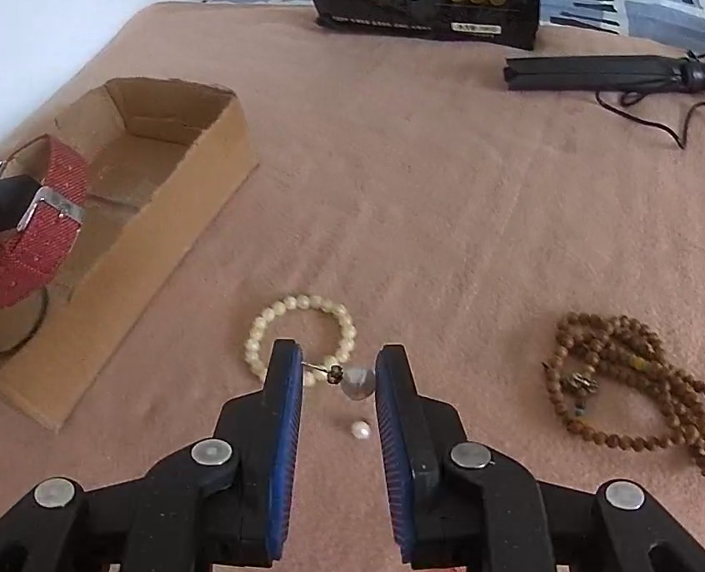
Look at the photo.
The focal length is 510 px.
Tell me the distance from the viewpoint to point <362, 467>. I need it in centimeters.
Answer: 23.4 cm
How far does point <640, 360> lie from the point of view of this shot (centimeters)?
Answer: 22.4 cm
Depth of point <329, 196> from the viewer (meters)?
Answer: 0.346 m
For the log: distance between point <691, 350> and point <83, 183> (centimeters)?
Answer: 29.5 cm
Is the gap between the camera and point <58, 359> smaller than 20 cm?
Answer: No
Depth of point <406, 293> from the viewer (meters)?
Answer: 0.290 m
